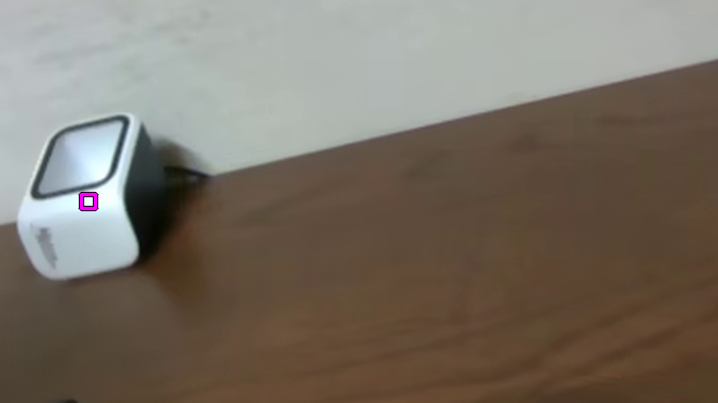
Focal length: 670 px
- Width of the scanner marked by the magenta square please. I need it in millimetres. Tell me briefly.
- About 115 millimeters, judging by the image.
